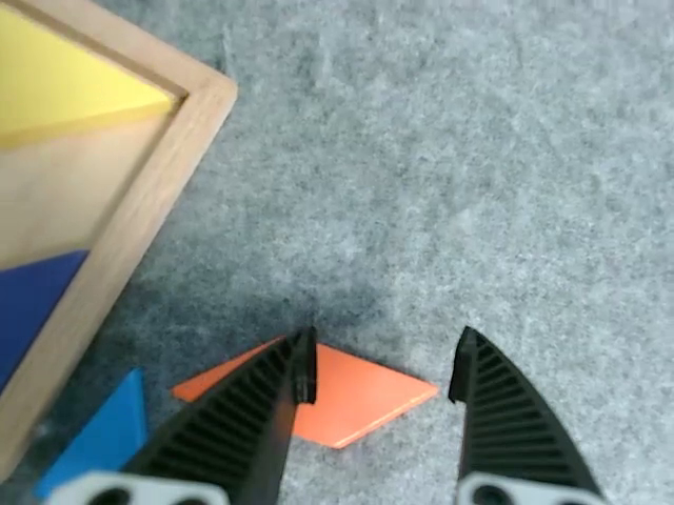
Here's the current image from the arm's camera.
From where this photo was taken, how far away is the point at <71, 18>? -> 13.5 centimeters
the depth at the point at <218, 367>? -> 13.2 centimeters
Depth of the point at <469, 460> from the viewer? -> 8.6 centimeters
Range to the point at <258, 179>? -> 14.8 centimeters
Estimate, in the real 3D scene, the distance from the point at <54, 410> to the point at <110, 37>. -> 10.4 centimeters
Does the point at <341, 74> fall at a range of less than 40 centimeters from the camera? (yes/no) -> Yes
